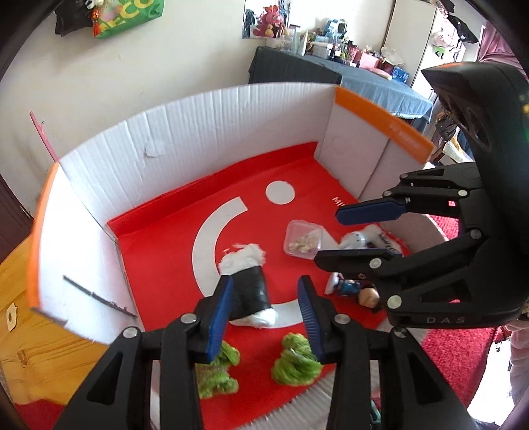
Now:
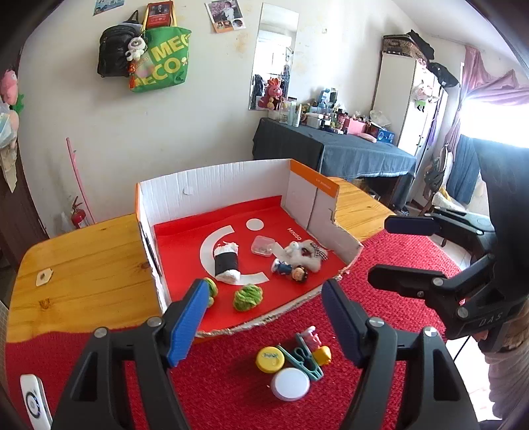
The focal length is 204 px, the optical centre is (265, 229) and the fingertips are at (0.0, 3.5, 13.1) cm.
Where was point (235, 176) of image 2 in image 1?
[243, 110]
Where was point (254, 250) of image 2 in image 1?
[289, 250]
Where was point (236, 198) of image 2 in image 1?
[245, 149]
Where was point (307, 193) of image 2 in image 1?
[366, 144]
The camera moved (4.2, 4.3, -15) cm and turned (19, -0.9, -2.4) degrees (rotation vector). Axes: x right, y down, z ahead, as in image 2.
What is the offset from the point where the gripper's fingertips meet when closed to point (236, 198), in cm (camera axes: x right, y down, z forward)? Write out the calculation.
Match in image 1: (245, 149)
Lens distortion: too large to triangulate
Estimated depth ≈ 37.6 cm
Right of the camera = (x − centre x) × depth / focal length = (236 − 265) × 37.6 / 204 = -5.3 cm
Down from the camera = (y − centre y) × depth / focal length = (198 − 229) × 37.6 / 204 = -5.7 cm
Offset = (right, down, depth) − fingertips = (-5.3, -5.7, 37.6) − (0.0, 3.5, 13.1) = (-5.3, -9.2, 24.5) cm
Is that point where the fingertips would close? no
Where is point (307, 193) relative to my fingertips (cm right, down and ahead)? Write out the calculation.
Match in image 1: (366, 144)
Lens distortion: too large to triangulate
Estimated depth ≈ 36.7 cm
Right of the camera ≈ 7.9 cm
Down from the camera ≈ -6.6 cm
Offset = (right, down, depth) − fingertips = (7.9, -6.6, 36.7) − (0.0, 3.5, 13.1) = (7.9, -10.1, 23.6) cm
Is that point where the fingertips would close? no
